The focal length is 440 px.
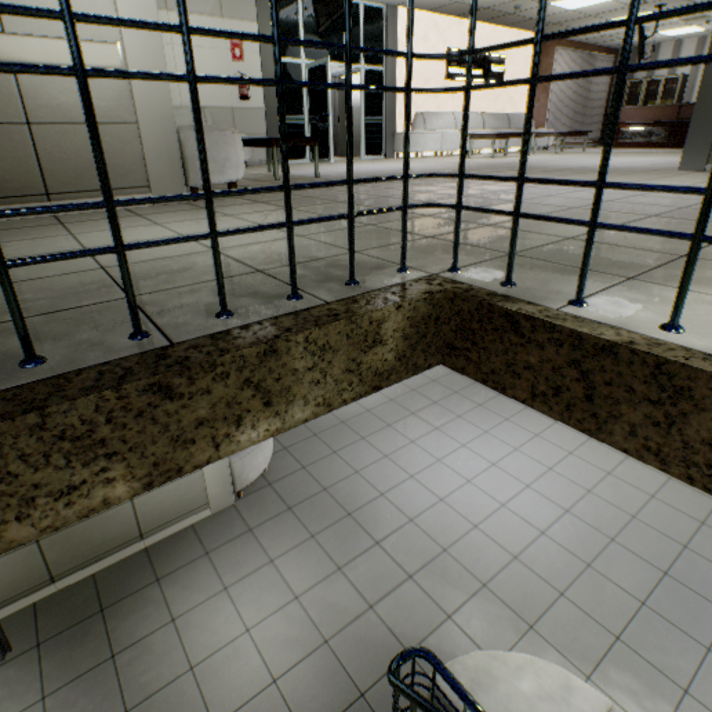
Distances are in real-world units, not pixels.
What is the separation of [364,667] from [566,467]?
3565 mm

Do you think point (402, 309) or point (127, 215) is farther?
point (127, 215)

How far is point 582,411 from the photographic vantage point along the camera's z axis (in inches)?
50.4

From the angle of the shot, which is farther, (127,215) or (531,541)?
(531,541)

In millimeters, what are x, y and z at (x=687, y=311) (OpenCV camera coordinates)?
(986, -139, 1328)

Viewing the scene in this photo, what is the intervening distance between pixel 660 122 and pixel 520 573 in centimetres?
1413

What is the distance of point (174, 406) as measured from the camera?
1.07 metres

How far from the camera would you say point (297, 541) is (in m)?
4.92

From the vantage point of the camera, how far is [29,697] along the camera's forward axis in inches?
143

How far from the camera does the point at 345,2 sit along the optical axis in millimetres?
1214

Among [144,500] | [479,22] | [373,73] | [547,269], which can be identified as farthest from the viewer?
[479,22]

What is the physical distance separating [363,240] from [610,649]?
4.06 metres

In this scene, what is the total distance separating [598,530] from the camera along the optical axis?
5027 millimetres

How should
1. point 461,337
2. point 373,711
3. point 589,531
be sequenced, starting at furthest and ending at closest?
point 589,531 > point 373,711 > point 461,337

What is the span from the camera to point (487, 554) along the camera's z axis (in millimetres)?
4769

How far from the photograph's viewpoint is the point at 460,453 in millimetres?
6185

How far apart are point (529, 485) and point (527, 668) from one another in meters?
2.67

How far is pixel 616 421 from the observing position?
1.21 m

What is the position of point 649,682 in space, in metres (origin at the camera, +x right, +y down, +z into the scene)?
(2.30, 2.55, 3.73)

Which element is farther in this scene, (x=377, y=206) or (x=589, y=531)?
(x=589, y=531)

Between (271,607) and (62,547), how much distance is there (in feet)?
6.84

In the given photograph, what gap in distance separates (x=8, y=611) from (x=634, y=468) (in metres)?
7.06

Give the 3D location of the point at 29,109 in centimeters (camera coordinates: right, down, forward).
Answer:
(-232, -176, 297)
